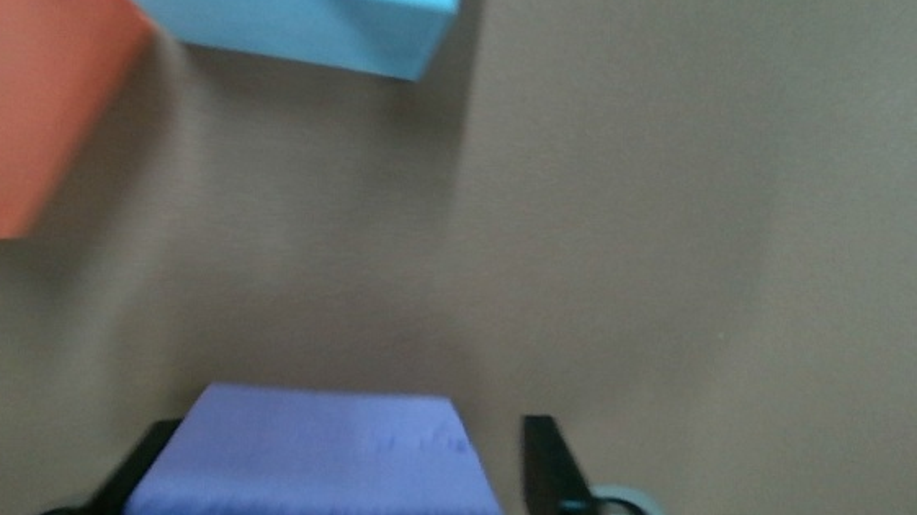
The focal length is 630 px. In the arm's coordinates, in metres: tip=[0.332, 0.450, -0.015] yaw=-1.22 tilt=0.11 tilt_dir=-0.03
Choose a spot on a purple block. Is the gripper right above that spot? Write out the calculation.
Purple block: at (314, 471)
Where the gripper would land: (355, 434)
Offset right in the picture ≈ -0.006 m
Offset up in the picture ≈ 0.014 m (measured in the arm's xy plane; from this camera angle, the point appears below the landing spot)
Picture right, in the arm's axes = (cos(yaw), sin(yaw)) = (cos(-1.22), sin(-1.22)) = (0.344, -0.939)
Picture up, in the arm's axes = (-sin(yaw), cos(yaw)) = (0.939, 0.344)
Move = offset right × picture right + offset up × picture up = -0.006 × (0.344, -0.939) + 0.014 × (0.939, 0.344) = (0.011, 0.010) m
New position = tip + move = (0.332, 0.450) + (0.011, 0.010) = (0.343, 0.460) m
Distance to move = √(0.011² + 0.010²) = 0.015 m
Lined up (within 0.02 m)? 0.015 < 0.02, so yes
